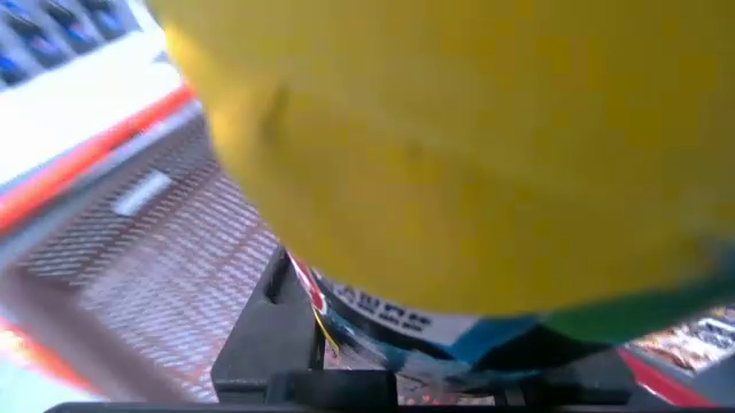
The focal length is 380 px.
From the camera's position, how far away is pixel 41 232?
0.42 metres

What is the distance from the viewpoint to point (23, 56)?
1.21m

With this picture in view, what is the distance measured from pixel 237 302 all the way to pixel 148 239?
0.497ft

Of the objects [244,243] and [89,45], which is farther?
[89,45]

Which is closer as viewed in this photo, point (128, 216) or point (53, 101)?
point (128, 216)

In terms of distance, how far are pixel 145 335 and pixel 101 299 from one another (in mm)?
74

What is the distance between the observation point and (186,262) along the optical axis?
46.5 cm

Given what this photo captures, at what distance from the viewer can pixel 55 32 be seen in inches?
48.93

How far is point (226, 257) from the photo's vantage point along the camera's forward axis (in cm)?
46.8

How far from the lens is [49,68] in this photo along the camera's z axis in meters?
1.27

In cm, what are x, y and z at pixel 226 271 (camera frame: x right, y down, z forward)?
(-17.2, 7.5, 45.8)

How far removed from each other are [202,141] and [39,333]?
29.0 cm

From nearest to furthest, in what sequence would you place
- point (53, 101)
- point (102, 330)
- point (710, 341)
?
1. point (102, 330)
2. point (710, 341)
3. point (53, 101)

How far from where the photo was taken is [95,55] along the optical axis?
132.9 cm

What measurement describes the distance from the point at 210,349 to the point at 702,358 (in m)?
0.72

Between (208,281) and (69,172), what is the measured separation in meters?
0.20

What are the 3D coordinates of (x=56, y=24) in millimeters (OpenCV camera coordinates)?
(-1025, -604, 1238)

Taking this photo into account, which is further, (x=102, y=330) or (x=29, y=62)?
(x=29, y=62)

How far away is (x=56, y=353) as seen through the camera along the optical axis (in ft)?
1.11

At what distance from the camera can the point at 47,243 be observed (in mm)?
423

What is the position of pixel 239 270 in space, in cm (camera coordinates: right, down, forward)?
(-15.7, 7.3, 45.9)

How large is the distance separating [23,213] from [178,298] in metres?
0.18

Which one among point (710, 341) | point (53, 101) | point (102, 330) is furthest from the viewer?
point (53, 101)
